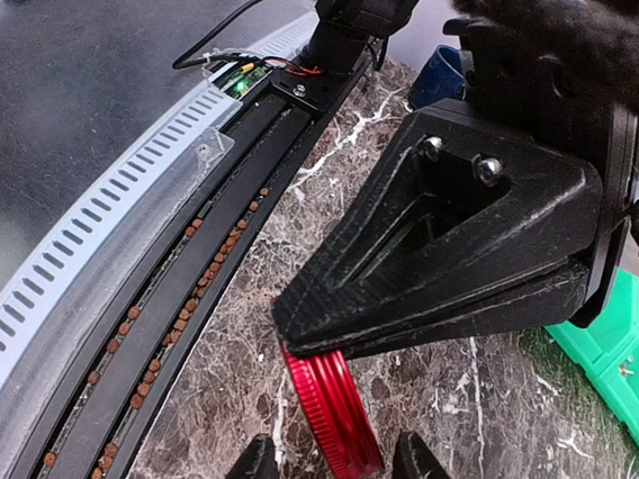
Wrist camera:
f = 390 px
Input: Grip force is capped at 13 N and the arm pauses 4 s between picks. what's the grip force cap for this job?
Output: Grip force is capped at 13 N.
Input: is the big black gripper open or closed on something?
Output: It's closed on a shiny red ribbed object.
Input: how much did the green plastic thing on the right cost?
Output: Can't tell its price from a photo.
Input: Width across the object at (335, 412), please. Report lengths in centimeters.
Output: 1.3
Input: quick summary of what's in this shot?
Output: A black robot gripper holds a shiny red ribbed piece over a dark marbled surface, with a black track dotted with small brown bits, a white slotted strip and a bright green plastic item nearby.
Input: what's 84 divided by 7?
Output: 84 divided by 7 is 12.
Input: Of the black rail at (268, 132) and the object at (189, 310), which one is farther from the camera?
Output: black rail
